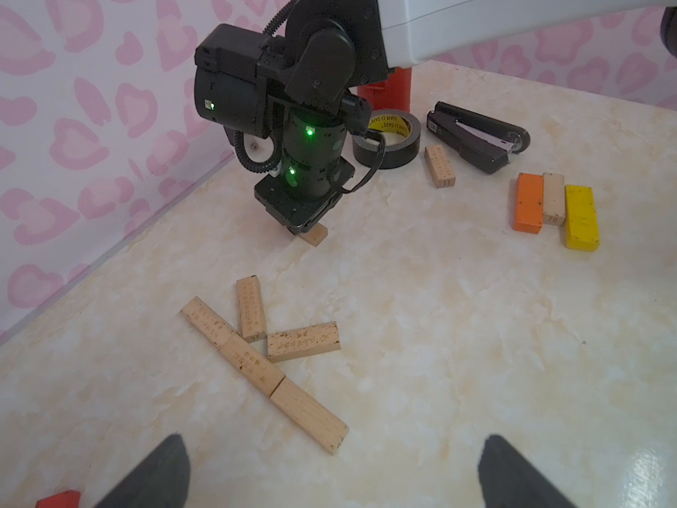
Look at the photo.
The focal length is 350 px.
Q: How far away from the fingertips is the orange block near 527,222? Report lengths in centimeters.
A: 40.2 centimetres
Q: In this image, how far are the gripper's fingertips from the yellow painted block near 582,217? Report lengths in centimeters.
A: 43.8 centimetres
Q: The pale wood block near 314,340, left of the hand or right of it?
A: Left
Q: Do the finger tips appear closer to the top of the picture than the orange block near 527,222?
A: No
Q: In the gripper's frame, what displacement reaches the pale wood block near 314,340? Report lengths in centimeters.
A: Left: 2.0 centimetres, down: 14.7 centimetres, forward: 22.0 centimetres
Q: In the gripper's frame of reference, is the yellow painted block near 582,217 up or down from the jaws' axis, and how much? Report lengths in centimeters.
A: Down: 5.9 centimetres
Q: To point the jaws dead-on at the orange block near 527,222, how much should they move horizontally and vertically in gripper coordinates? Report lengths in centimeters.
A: Right: 23.1 centimetres, down: 6.6 centimetres
